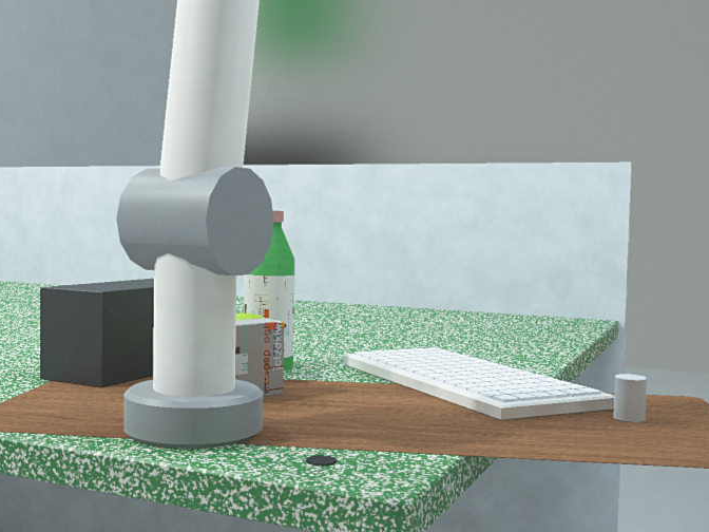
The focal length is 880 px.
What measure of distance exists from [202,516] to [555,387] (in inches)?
51.33

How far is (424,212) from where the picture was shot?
1.718 metres

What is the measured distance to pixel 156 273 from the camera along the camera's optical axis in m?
0.675

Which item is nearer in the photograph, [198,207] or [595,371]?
[198,207]

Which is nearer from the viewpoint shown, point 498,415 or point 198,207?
point 198,207

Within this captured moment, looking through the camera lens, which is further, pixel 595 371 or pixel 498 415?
pixel 595 371

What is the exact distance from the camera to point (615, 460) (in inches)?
25.63

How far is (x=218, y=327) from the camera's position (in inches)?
26.41

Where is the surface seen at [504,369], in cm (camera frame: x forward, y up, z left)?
(93.1, -10.9, -15.7)

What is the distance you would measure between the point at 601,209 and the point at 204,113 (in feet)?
3.549

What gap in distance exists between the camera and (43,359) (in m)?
0.893

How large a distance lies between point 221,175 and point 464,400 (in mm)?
323

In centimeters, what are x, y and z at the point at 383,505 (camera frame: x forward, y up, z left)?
(54.7, -14.8, -1.8)

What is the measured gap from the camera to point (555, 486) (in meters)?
1.644

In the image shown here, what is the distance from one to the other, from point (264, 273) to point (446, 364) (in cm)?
22.3

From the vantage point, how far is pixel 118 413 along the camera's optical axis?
75.5cm

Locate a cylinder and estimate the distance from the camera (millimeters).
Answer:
[630, 398], 775 millimeters

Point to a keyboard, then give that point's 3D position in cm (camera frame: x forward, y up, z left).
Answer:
(480,383), at (84.9, -11.2, -12.0)

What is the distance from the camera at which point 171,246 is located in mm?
655

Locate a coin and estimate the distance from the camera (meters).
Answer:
(321, 460), 0.621 meters

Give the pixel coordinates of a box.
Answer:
(97, 333)
